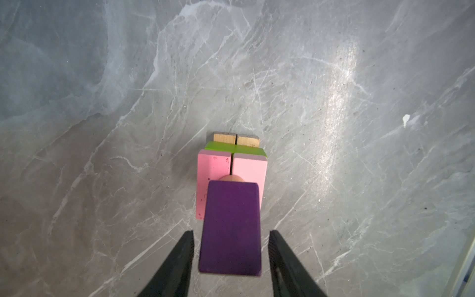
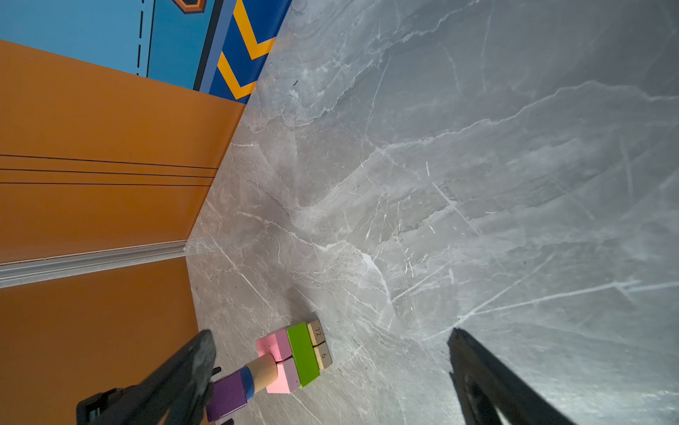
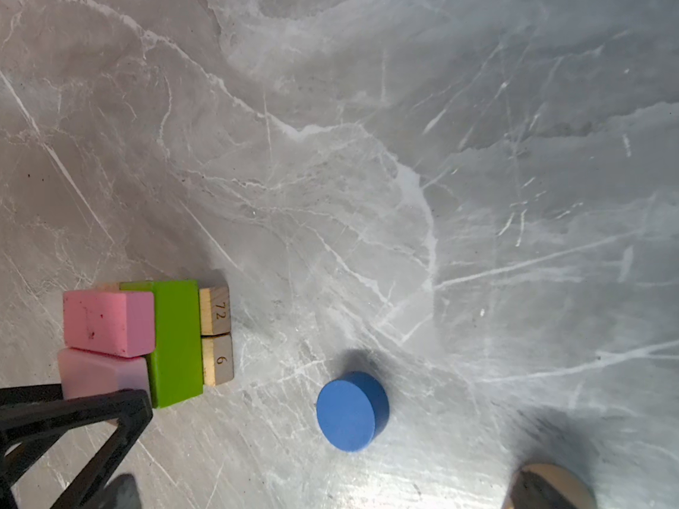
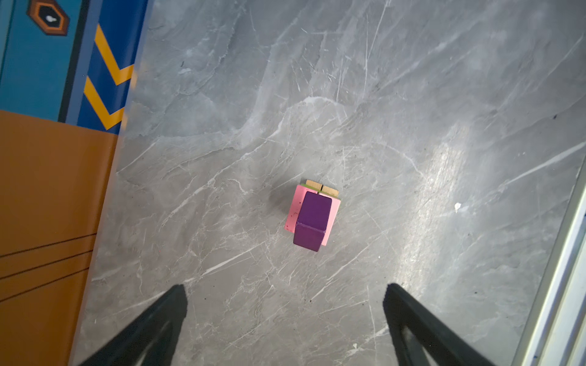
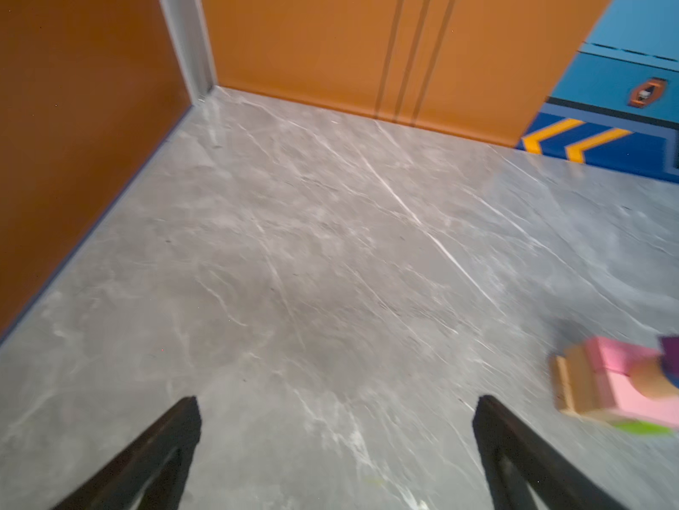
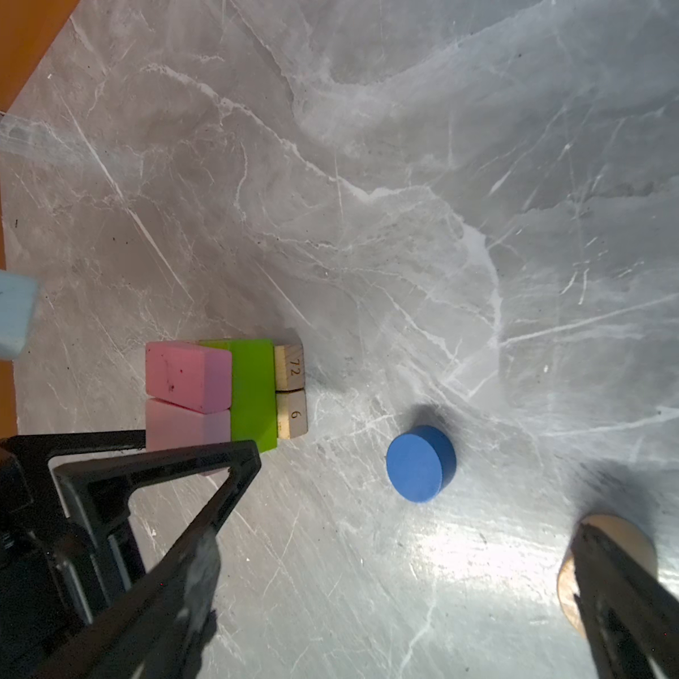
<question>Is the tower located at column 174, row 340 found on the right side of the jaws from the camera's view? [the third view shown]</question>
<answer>No.</answer>
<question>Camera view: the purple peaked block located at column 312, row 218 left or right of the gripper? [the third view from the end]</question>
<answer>Right.</answer>
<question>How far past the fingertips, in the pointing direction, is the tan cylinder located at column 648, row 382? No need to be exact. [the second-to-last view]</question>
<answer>~10 cm.</answer>
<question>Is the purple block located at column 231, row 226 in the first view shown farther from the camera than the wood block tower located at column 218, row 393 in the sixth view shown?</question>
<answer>No.</answer>
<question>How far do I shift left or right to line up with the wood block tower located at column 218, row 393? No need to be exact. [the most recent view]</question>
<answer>Left by 9 cm.</answer>
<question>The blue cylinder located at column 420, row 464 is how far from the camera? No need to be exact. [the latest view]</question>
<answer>~17 cm.</answer>
